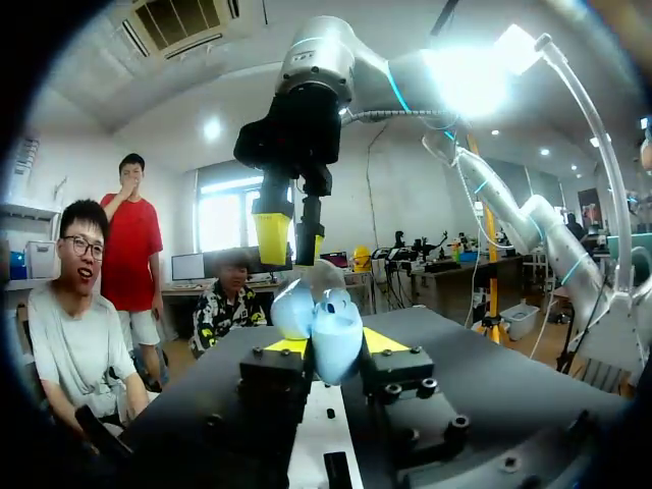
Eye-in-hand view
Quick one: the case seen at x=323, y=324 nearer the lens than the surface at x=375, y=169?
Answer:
yes
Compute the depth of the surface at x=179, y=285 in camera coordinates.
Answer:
2.13 meters
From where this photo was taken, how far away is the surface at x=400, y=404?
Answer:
0.06 meters
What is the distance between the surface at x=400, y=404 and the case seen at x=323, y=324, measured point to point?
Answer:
0.05 meters
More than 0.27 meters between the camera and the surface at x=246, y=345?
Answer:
yes
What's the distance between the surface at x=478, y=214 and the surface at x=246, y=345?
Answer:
1.08 meters
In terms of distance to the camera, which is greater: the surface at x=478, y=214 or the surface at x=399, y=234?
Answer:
the surface at x=399, y=234
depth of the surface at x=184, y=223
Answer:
2.58 meters
